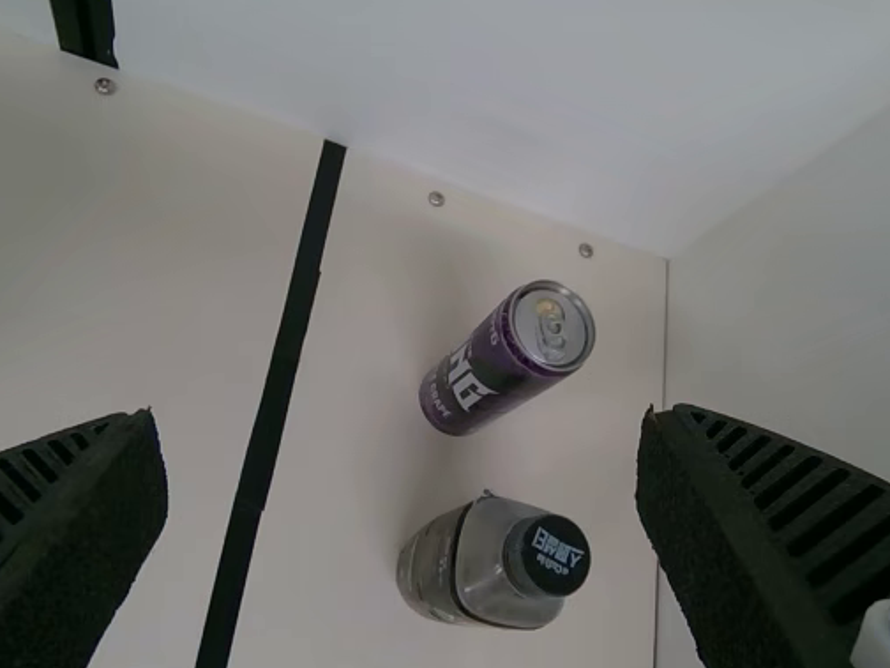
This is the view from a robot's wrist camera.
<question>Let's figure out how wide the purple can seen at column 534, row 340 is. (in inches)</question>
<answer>2.0 in</answer>
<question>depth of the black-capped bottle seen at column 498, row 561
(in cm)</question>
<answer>34.1 cm</answer>
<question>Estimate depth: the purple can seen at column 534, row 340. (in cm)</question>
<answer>38.0 cm</answer>
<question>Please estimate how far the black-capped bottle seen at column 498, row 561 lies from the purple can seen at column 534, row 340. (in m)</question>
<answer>0.119 m</answer>
